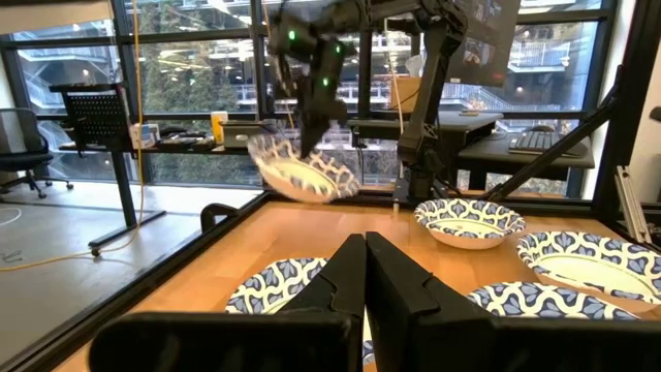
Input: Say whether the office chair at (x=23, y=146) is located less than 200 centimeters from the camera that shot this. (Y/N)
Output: N
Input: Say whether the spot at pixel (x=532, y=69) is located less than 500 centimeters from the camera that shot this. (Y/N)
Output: Y
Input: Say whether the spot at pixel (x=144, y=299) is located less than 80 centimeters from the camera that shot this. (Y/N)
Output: Y
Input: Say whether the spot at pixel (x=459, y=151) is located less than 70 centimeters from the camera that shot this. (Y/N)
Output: N
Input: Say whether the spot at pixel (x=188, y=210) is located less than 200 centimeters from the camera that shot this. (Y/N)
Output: N
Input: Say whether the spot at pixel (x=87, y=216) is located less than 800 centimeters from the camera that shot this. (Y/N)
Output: Y
